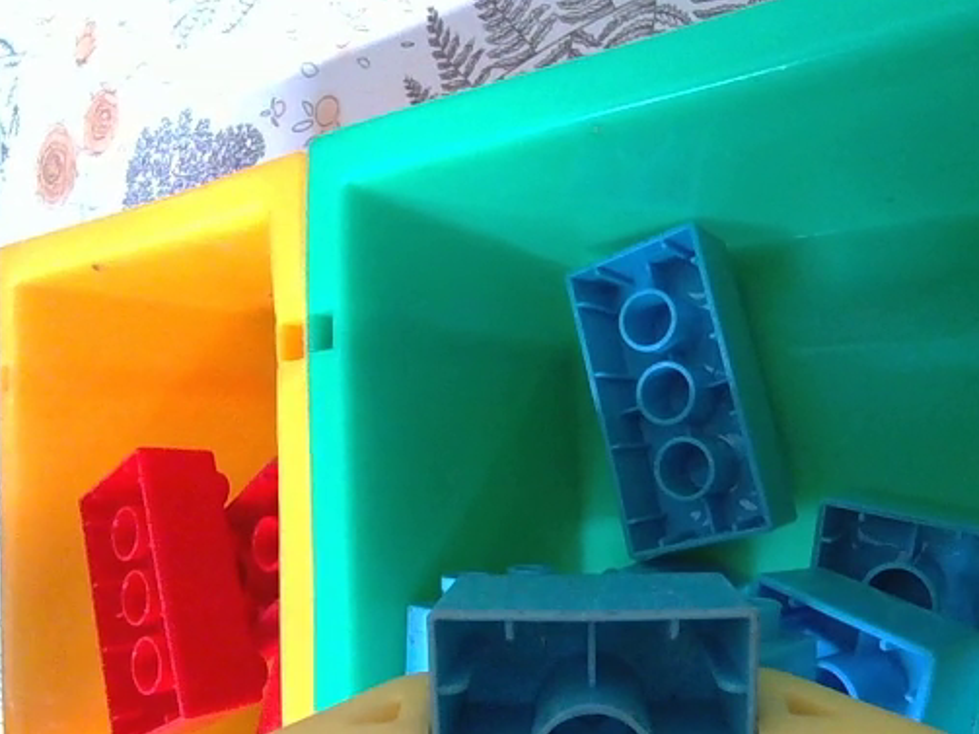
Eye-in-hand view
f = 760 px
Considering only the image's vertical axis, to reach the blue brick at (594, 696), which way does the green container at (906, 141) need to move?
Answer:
Down.
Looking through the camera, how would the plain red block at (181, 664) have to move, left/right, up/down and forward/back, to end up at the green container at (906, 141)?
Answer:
Right 5.2 inches, up 3.6 inches and back 2.0 inches.
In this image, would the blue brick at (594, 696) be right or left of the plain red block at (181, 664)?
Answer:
Right.
